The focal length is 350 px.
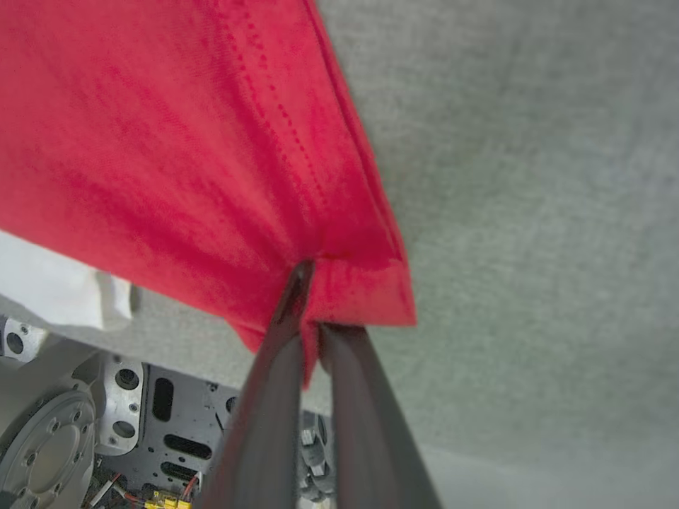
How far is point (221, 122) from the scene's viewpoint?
84mm

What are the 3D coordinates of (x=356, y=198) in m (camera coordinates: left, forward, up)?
(-0.004, 0.086, 0.014)

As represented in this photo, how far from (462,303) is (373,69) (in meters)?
0.063

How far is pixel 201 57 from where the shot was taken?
0.258 feet

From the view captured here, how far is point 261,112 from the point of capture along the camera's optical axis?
0.083m

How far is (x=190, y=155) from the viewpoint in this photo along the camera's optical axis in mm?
89

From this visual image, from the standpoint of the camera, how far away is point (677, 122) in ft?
0.253

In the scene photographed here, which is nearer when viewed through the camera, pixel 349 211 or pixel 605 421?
pixel 349 211

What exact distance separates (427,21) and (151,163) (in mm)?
76

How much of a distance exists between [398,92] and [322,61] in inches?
0.72

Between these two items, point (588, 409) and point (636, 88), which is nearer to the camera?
point (636, 88)

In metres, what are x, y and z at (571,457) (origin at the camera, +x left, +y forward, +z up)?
(-0.075, 0.116, -0.066)

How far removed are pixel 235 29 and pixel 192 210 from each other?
47 millimetres

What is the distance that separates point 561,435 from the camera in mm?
112

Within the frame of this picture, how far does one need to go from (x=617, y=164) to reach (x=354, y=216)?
6.1 centimetres

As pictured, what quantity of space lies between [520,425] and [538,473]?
0.077 ft

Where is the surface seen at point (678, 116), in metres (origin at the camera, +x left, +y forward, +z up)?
(-0.074, 0.077, 0.030)

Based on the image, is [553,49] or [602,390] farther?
[602,390]

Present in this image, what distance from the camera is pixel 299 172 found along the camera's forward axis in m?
0.087

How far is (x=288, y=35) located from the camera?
0.074 metres

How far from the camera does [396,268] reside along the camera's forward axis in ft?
0.305
